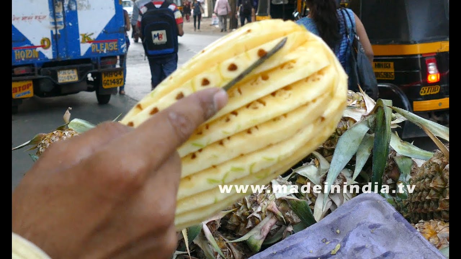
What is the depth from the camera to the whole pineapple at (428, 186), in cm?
161.3
